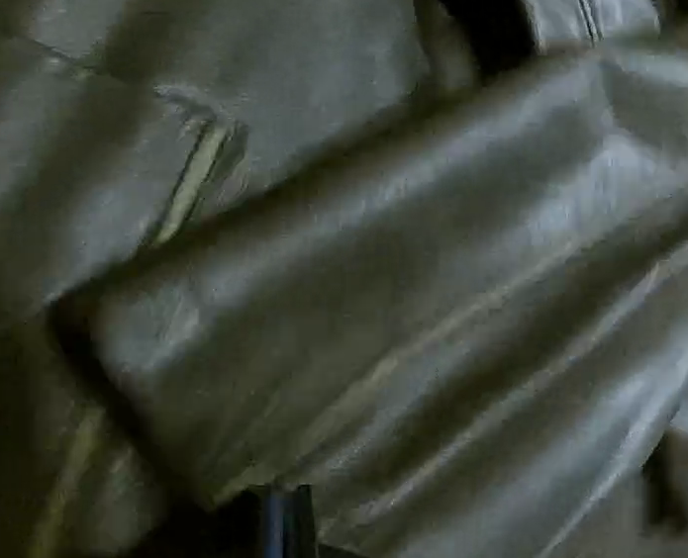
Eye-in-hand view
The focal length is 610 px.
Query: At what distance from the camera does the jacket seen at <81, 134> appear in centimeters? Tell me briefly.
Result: The estimated depth of the jacket seen at <81, 134> from the camera is 12.7 centimeters.
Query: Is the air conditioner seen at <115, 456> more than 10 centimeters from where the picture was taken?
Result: I'd need a view that shows the air conditioner, and this one doesn't.
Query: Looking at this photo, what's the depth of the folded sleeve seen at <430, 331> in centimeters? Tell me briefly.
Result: From the viewpoint of this photo, the folded sleeve seen at <430, 331> is 15.9 centimeters away.
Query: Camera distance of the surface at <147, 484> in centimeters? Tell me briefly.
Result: The camera is separated from the surface at <147, 484> by 12.3 centimeters.
